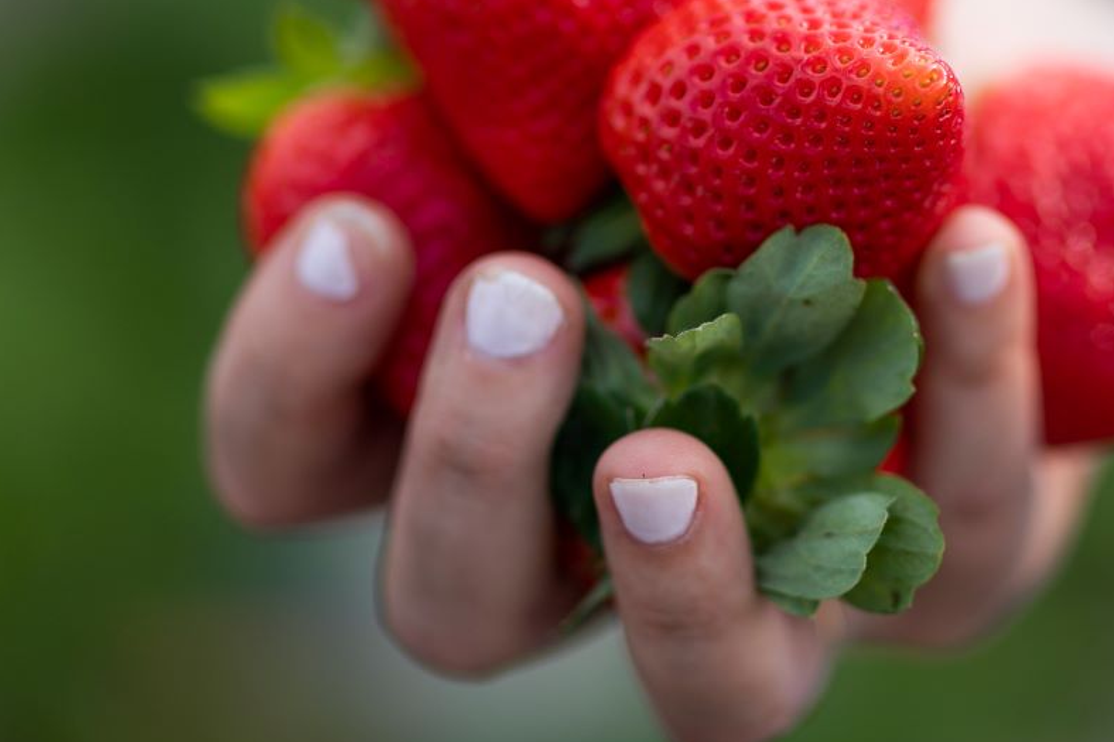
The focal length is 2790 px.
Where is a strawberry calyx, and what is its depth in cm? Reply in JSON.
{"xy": [774, 417], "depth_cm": 28.6}
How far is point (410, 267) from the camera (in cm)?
31.6
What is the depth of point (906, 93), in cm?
27.5
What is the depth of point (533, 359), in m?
0.288
